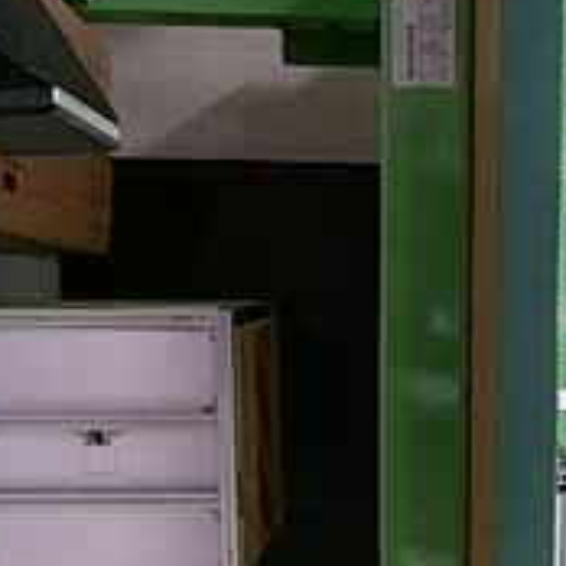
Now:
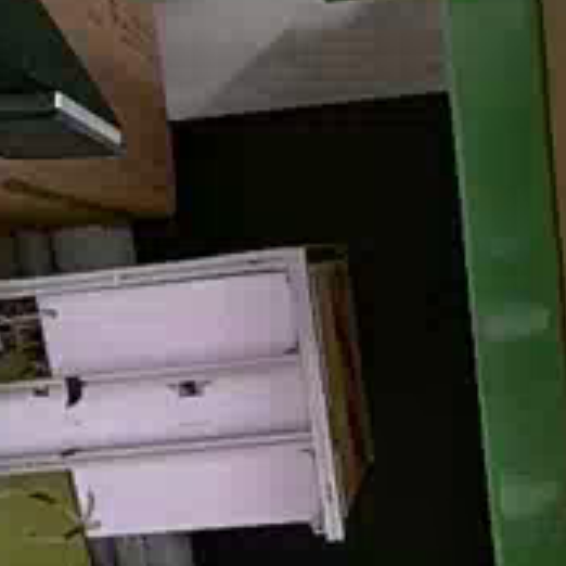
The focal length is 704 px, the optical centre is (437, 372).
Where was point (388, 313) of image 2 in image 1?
[313, 373]
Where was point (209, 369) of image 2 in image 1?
[120, 420]
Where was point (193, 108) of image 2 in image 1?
[138, 149]
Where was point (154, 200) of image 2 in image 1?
[88, 238]
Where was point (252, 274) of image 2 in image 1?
[176, 330]
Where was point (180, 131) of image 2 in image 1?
[119, 172]
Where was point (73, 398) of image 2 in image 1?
out of view
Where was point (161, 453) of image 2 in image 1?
[57, 501]
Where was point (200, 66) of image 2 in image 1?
[147, 112]
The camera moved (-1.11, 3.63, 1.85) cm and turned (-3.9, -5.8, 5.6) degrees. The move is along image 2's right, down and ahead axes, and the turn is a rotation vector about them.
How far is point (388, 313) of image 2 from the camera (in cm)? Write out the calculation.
Match in image 1: (313, 373)
Lens distortion: small
Corrected for the turn = (313, 373) rotated by (3.9, 5.8, -5.6) degrees = (384, 334)
Parallax in y = 334 - 313 = 21 px
Pixels from centre = 334 - 372 = -38 px
Depth = (focal length × move down - pixels from centre × move ahead) / parallax = (704 × 3.63 - (-38) × 1.85) / 21 = (2555.52 - (-70.3)) / 21 = 2625.82 / 21 = 125.0 cm
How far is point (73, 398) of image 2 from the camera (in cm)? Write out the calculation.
Match in image 1: out of view, so can't triangulate
Depth by eye ≈ 84.6 cm
